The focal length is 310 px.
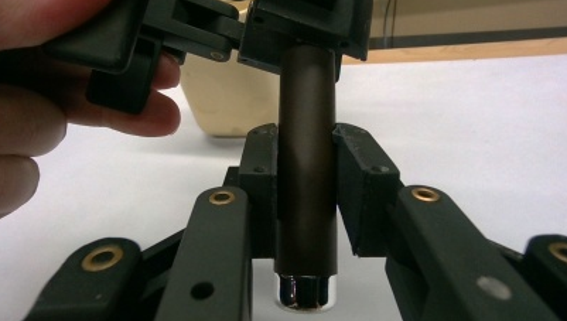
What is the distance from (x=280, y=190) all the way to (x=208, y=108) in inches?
7.79

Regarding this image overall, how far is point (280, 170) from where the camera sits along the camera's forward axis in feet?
0.308

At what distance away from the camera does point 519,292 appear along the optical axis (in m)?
0.046

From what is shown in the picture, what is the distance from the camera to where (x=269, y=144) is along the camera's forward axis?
9.0cm

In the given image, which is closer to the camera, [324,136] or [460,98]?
[324,136]

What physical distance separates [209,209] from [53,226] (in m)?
0.240

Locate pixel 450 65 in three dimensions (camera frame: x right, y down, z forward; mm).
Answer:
(186, -106, 339)

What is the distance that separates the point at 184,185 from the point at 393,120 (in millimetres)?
190

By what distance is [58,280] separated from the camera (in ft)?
0.175

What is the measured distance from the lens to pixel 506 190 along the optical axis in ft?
0.633

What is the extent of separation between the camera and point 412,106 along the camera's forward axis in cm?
28.9

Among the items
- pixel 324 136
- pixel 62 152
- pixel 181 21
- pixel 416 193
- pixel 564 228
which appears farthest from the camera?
pixel 62 152

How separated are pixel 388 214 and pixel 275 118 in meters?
0.211

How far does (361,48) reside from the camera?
0.330 ft

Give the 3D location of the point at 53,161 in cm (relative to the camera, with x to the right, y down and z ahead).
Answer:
(-24.3, 0.1, 32.2)

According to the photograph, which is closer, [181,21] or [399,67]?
[181,21]

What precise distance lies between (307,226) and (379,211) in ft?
0.066

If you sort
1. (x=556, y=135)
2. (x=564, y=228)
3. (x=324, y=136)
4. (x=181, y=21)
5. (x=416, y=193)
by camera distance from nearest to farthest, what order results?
(x=416, y=193) → (x=324, y=136) → (x=181, y=21) → (x=564, y=228) → (x=556, y=135)

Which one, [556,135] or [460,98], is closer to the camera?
[556,135]

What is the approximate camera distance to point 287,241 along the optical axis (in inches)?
3.35

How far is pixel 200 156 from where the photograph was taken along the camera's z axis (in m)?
0.283

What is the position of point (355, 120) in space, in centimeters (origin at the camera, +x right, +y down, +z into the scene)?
(6.7, -3.7, 28.7)

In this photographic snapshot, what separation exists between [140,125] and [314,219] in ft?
0.251
